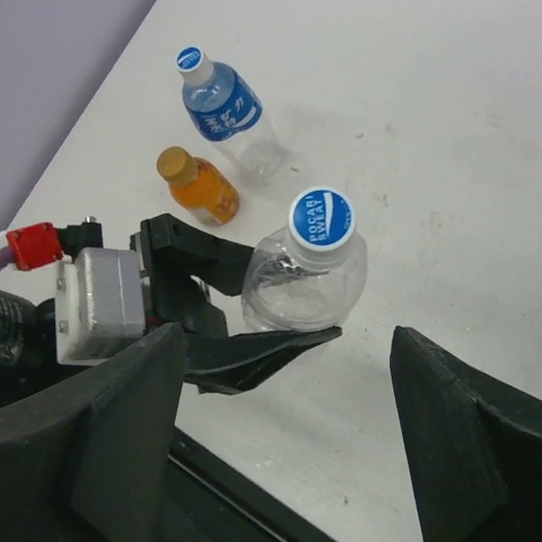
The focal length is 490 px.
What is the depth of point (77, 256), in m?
0.213
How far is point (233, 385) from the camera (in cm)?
31.1
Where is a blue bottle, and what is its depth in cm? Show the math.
Pixel: (224, 106)
Edge pixels: (202, 134), (252, 91)
Span in pixels = √((252 - 202)² + (134 - 91)²) = 66 px
Actual span ≈ 7.2 cm
Depth = focal length · actual span / span in pixels = 490 · 7.2 / 66 = 53.5 cm
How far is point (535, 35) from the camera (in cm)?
59.2
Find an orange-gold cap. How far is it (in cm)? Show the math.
Pixel: (177, 168)
Edge pixels: (162, 152), (191, 181)
Span in pixels = √((191 - 162)² + (181 - 152)²) = 41 px
Actual span ≈ 4.6 cm
Depth = focal length · actual span / span in pixels = 490 · 4.6 / 41 = 55.0 cm
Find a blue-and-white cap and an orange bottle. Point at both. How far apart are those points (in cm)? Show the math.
Blue-and-white cap: at (321, 211), depth ≈ 20.7 cm
Orange bottle: at (204, 192), depth ≈ 57.6 cm
Offset in the image plane ≈ 13.5 cm
Depth offset = 57.6 - 20.7 = 36.9 cm
Straight-line distance = √(offset in the image plane² + depth offset²) = √(13.5² + 36.9²) = 39.3 cm
